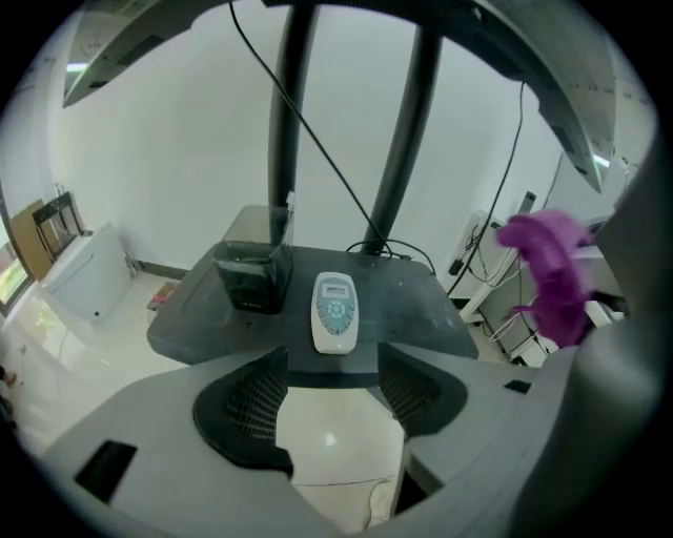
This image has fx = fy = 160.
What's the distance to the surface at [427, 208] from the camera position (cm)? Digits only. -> 62.6
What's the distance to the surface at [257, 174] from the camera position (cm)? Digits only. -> 54.5
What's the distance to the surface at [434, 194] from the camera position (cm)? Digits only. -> 58.8
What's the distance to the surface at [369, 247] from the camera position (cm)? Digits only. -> 32.7
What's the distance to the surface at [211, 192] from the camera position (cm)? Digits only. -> 57.0
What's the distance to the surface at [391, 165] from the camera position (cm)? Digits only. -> 23.6
